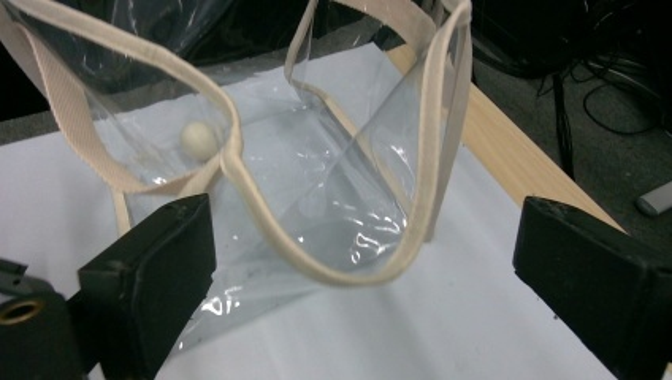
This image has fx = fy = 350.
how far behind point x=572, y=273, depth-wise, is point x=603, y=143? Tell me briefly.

Compared with point x=572, y=273, point x=603, y=143 is farther from the lens by 116.1cm.

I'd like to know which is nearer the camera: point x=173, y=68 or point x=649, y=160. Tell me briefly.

Comparing point x=173, y=68 with point x=649, y=160, the nearer to the camera is point x=173, y=68.

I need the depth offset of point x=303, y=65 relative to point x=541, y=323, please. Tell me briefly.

Taking point x=541, y=323 as the reference, point x=303, y=65 is farther away by 7.4cm.

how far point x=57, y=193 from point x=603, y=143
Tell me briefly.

distance from point x=57, y=193 to point x=603, y=143 is roughly 153.9cm

